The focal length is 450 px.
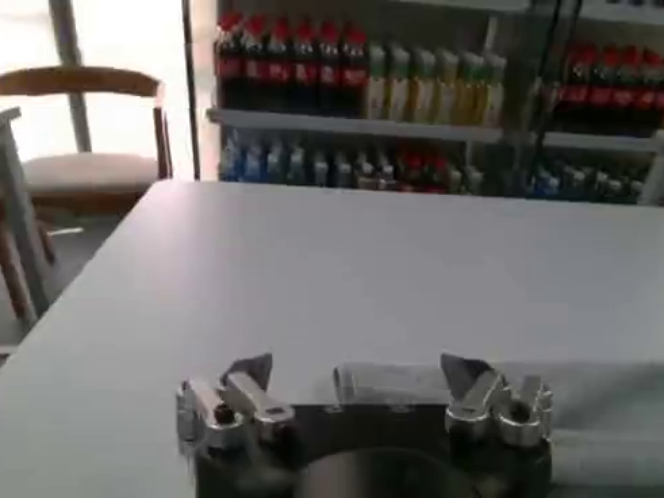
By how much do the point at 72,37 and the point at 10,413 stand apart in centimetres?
190.4

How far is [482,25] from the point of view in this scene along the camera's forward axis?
61.12 inches

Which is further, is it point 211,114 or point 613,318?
point 211,114

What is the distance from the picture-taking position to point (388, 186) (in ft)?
4.654

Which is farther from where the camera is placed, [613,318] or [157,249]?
[157,249]

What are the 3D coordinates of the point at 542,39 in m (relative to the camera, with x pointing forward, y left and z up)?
(1.166, -0.551, 0.546)

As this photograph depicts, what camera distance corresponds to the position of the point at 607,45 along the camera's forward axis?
155.1 centimetres

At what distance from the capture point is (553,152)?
160.8 centimetres

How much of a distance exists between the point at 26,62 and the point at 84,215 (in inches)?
35.40

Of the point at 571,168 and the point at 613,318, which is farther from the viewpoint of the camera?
the point at 571,168

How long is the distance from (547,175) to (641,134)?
296mm

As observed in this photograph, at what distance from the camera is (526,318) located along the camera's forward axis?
0.403 meters

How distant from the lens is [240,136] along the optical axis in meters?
1.552

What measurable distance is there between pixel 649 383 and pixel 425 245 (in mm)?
247

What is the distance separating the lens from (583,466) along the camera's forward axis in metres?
0.261

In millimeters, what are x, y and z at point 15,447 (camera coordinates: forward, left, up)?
(254, 183, -114)

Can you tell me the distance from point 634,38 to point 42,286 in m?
2.037

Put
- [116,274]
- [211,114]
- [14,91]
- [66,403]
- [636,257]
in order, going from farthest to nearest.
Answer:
[14,91] > [211,114] > [636,257] > [116,274] > [66,403]

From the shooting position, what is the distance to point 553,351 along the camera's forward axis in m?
0.366

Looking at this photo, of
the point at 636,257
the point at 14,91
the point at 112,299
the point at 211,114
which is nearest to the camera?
the point at 112,299

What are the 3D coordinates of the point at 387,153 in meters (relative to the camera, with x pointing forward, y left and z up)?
(1.531, -0.189, 0.325)

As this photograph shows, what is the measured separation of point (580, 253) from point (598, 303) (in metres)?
0.109

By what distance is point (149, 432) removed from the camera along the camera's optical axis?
0.270 m
